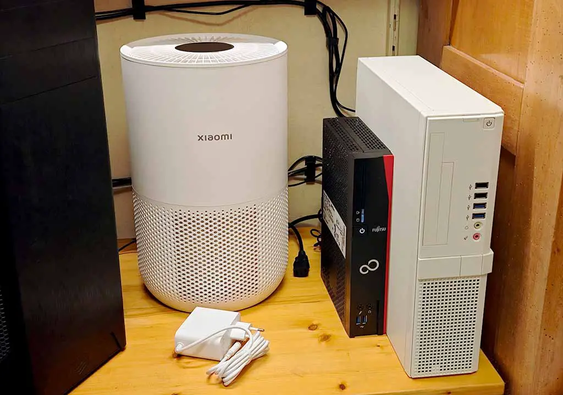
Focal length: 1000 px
### How far is the white desktop computer tower at pixel x=435, y=207 away from the black power cord at pixel x=302, y=254 in m? Just the number.
0.37

### Find the distance between point x=512, y=189 and the camera. [m] Just the number.
1.27

### Tell me the depth offset from the white power adapter at pixel x=220, y=341 to the black power cord at pixel x=302, y=254. [m] Just the number.
0.23

### Camera-to-white power cable at pixel x=233, y=353 range in m? Just the number.
1.31

### How far does the white power adapter at pixel x=220, y=341 sit from point x=423, y=28 in m? Just the number.
0.60

### Between the white desktop computer tower and point x=236, y=21, which is further from where the shot was taken?
point x=236, y=21

### If I'm looking through this camera, how far away is point x=423, y=28 in m? Just the number.
1.56

### How far does point x=324, y=57 lie from the point of view of this shot in m? Just the number.
1.59

